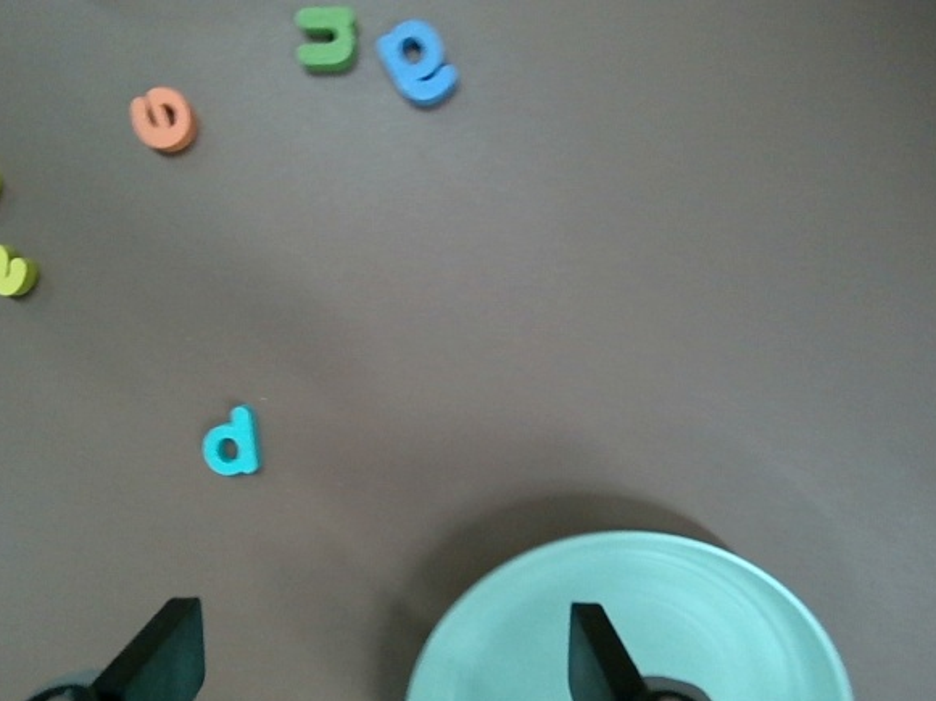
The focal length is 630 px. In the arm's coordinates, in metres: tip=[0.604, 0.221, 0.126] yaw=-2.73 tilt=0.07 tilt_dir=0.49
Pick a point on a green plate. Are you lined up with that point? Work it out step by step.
Green plate: at (703, 619)
Spot straight below the gripper: (426, 481)
Error right in the image ≈ 0.129 m
Error up in the image ≈ -0.064 m
Image right, in the arm's axes = (cos(yaw), sin(yaw)) = (cos(-2.73), sin(-2.73)) = (-0.916, -0.400)
Image up, in the arm's axes = (-sin(yaw), cos(yaw)) = (0.400, -0.916)
Move = error right × image right + error up × image up = 0.129 × (-0.916, -0.400) + (-0.064) × (0.400, -0.916) = (-0.144, 0.007) m
New position = tip + move = (0.604, 0.221) + (-0.144, 0.007) = (0.460, 0.228) m
Distance to move = √((-0.144)² + 0.007²) = 0.144 m
Lined up (within 0.02 m)? 0.144 ≥ 0.02, so no
